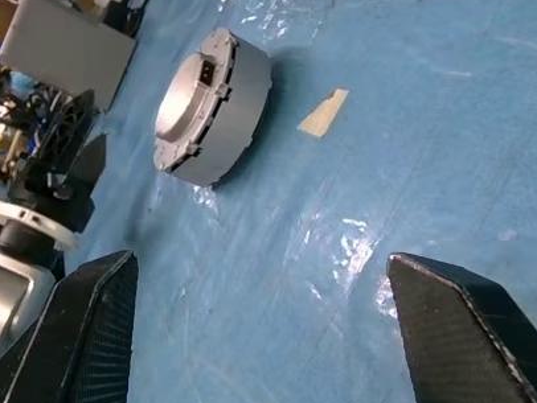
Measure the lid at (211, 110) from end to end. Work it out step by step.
Actual span ≈ 8.5 cm
Edge pixels: (181, 178), (243, 39)
Span in pixels = √((243 - 181)² + (178 - 39)²) = 152 px
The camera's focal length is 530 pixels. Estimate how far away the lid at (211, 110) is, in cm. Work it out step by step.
Distance from the camera = focal length · actual span / span in pixels = 530 · 8.5 / 152 = 29.6 cm
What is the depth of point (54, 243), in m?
0.419
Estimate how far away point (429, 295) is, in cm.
8.7
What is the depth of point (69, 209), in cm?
42.5
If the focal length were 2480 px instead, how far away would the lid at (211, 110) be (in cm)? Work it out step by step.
Distance from the camera = focal length · actual span / span in pixels = 2480 · 8.5 / 152 = 138.7 cm
